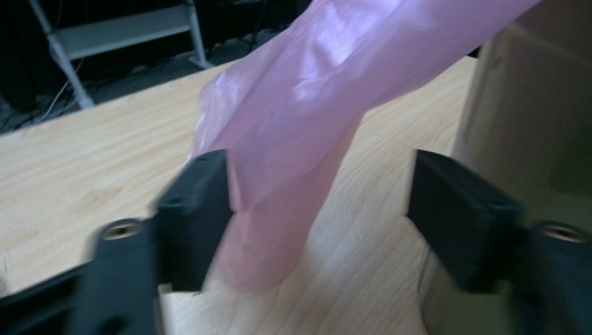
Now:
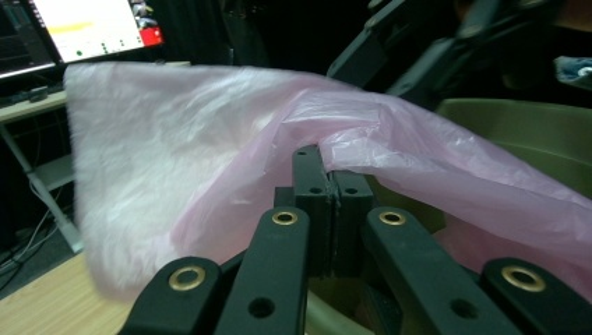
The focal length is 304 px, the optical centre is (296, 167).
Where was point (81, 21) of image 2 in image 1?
out of view
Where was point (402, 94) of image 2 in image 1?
moved
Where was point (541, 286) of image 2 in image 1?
on the gripper
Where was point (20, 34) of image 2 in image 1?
out of view
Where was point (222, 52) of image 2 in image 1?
out of view
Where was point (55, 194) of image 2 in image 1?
[75, 65]
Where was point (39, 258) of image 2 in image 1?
hidden
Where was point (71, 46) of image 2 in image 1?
out of view
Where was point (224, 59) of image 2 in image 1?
out of view
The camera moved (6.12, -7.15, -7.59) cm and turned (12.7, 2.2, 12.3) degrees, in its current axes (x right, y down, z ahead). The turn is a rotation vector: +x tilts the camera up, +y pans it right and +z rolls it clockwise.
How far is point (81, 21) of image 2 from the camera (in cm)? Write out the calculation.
In image 1: out of view, so can't triangulate
Depth: about 162.4 cm
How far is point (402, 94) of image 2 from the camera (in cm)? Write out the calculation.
In image 1: it moved, so can't triangulate
Depth: about 13.0 cm
